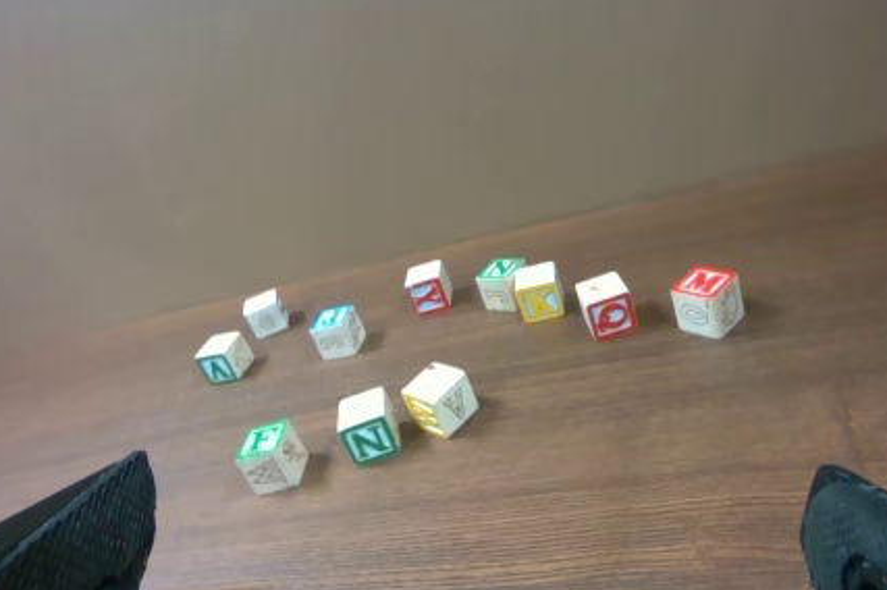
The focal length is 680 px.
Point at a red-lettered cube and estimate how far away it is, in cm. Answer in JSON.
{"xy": [603, 293], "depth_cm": 43.8}
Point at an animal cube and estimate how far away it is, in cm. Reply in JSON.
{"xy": [437, 393], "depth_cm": 40.0}
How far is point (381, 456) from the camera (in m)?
0.408
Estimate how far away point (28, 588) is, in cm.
6.9
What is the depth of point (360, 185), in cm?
64.9
